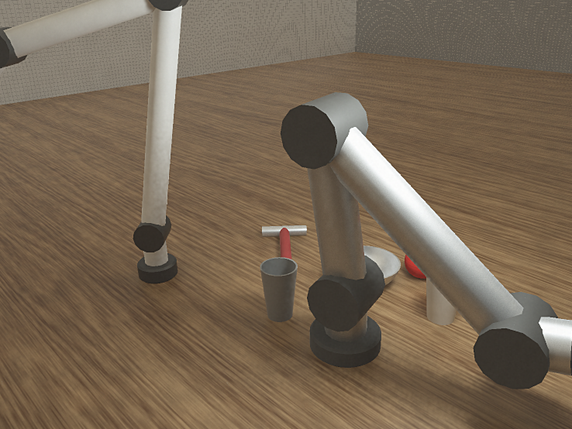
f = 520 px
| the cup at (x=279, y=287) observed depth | 93.6 cm |
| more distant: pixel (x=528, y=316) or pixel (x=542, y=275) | Pixel (x=542, y=275) |
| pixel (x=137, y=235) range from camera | 106.6 cm |
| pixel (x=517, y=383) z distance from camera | 69.4 cm |
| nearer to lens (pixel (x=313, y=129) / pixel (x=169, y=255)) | Pixel (x=313, y=129) |
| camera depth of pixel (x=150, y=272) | 109.4 cm |
